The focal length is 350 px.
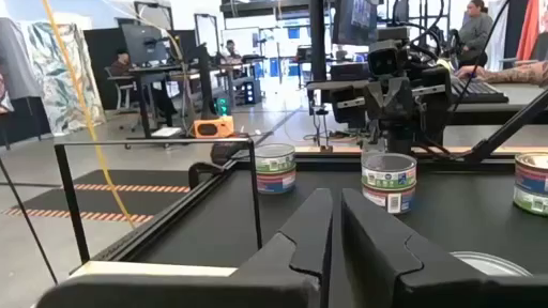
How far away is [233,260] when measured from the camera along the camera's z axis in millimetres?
452

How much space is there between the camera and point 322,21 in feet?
3.639

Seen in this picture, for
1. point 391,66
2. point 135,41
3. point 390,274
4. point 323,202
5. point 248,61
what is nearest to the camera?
point 390,274

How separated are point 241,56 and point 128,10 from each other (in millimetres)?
1870

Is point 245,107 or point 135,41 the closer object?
point 135,41

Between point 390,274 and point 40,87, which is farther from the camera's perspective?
point 40,87

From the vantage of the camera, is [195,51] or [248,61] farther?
[248,61]

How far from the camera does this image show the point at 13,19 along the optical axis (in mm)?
4949

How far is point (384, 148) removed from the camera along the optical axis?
74.3 centimetres

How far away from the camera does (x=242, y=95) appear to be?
5530 mm

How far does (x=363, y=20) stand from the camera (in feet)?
3.996

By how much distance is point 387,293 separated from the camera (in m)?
0.064

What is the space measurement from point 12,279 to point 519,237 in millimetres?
2438

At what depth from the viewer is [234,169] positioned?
787 mm

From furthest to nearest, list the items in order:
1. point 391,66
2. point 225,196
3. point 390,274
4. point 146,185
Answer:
1. point 146,185
2. point 225,196
3. point 391,66
4. point 390,274

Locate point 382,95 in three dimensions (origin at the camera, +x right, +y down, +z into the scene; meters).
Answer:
(0.167, -0.089, 0.519)

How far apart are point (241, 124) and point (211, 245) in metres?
4.227

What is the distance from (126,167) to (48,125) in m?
2.178

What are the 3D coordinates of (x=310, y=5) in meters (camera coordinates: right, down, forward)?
(0.120, -0.477, 1.100)

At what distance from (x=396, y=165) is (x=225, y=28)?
5.408 metres

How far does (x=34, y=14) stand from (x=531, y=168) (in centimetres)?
639.9

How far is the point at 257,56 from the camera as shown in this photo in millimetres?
5314

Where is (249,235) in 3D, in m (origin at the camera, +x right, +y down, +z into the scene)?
(-0.034, 0.119, 0.509)
